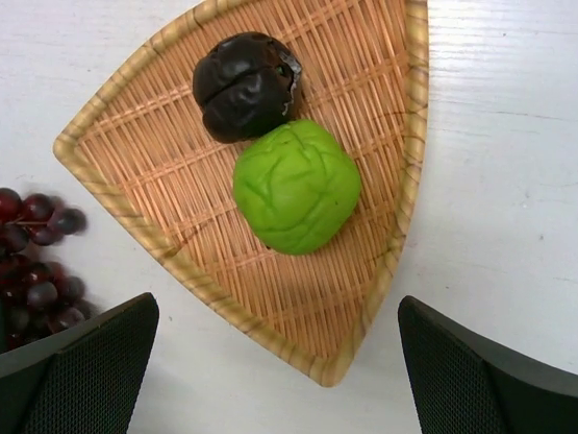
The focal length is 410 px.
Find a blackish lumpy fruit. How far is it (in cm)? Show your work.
Location: (246, 83)
Edge pixels: (197, 104), (300, 66)
Span in the image = sqrt((300 - 197)^2 + (104 - 66)^2) = 110 px
True span ≈ 5.9 cm
Depth = focal length * true span / span in the image = 410 * 5.9 / 110 = 22.0 cm
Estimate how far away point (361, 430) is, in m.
0.32
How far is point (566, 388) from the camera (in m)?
0.07
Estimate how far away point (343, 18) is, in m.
0.22
